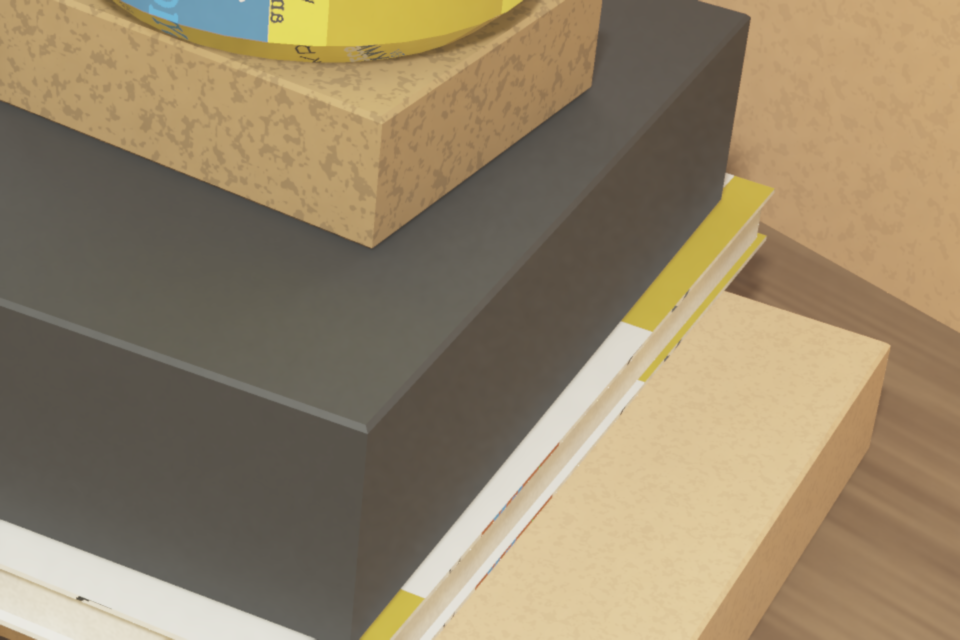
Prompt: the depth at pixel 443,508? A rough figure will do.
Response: 417 mm

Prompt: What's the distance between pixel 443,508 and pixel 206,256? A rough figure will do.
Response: 55 mm

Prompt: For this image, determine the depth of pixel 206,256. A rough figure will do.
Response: 409 mm

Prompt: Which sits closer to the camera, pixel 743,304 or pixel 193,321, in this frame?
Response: pixel 193,321

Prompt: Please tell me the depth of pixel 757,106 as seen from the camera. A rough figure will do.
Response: 584 mm

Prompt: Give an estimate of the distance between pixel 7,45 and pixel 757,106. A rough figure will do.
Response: 203 mm

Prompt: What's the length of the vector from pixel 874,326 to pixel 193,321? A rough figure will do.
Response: 211 mm

